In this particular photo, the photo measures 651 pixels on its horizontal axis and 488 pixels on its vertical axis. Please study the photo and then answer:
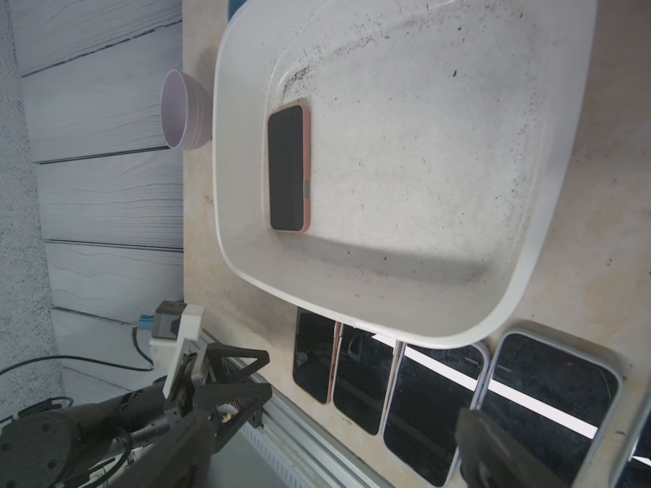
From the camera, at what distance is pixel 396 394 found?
0.958 ft

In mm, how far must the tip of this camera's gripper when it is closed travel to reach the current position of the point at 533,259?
129

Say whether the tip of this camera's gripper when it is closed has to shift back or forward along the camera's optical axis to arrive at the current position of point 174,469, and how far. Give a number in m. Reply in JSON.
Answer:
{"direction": "back", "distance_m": 0.022}

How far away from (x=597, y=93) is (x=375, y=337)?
26.2 centimetres

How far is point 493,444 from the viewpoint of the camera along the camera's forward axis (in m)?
0.07

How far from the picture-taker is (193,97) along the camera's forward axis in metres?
0.45

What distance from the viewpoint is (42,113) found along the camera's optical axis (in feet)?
1.85

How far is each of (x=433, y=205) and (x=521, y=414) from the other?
0.578 ft

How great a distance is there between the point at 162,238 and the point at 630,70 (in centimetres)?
81.3

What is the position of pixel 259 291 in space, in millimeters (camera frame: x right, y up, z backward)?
(-110, -77, -466)

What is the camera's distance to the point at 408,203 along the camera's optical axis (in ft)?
0.88

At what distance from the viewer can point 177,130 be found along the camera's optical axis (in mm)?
511

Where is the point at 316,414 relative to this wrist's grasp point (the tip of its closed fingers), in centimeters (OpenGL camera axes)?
(-1.7, -17.8, -29.8)

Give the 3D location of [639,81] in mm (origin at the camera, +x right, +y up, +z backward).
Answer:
(193, 93, -163)

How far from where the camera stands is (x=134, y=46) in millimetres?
591

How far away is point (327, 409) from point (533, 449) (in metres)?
0.24

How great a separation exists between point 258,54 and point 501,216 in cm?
32.2

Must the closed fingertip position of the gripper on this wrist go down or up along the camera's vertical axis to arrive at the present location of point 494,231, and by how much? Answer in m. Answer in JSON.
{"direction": "up", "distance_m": 0.063}

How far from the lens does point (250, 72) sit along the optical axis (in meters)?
0.35

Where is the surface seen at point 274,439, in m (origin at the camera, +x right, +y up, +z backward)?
(-0.083, -0.298, -0.440)

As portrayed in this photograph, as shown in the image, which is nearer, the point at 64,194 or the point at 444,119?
the point at 444,119

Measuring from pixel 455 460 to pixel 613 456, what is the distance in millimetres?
119

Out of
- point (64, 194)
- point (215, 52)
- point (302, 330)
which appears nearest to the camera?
point (302, 330)

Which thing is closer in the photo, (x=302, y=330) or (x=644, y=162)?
(x=644, y=162)

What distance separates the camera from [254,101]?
377mm

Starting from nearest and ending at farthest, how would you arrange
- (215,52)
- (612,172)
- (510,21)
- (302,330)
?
(612,172)
(510,21)
(302,330)
(215,52)
